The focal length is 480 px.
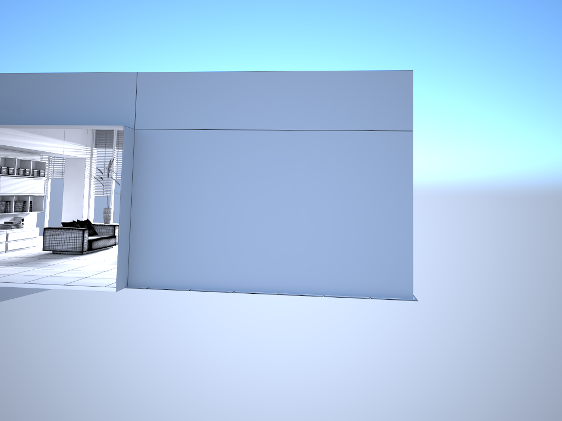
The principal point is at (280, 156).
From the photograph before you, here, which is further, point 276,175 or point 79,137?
point 79,137

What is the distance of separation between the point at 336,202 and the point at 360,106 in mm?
1352

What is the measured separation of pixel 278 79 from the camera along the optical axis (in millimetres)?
6766

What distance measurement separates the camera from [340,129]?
6616 millimetres

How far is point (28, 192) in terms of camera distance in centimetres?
1126

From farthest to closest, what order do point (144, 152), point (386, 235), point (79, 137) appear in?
point (79, 137) > point (144, 152) > point (386, 235)

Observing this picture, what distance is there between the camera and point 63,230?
995 cm

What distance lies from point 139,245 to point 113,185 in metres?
7.16

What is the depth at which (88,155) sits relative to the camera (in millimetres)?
13345

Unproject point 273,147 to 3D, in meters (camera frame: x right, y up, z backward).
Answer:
(-0.11, 0.13, -6.70)

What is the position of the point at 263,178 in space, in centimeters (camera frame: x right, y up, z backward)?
(-24, -31, -668)

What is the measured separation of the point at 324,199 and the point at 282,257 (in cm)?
98

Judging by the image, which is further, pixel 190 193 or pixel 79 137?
pixel 79 137

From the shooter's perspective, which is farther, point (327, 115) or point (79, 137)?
point (79, 137)

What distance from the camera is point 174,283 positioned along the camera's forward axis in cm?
669

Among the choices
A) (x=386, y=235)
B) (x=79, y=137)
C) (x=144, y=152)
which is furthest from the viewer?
(x=79, y=137)

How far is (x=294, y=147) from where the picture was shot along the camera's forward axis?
6.67 m

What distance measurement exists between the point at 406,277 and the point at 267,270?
1851 millimetres

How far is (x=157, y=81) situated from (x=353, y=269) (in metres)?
3.80

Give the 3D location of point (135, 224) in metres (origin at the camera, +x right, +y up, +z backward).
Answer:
(-2.05, -0.96, -6.82)

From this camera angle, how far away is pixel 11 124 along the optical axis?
715 centimetres

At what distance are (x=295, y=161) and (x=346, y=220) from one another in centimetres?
105

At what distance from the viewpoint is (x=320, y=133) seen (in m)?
6.64
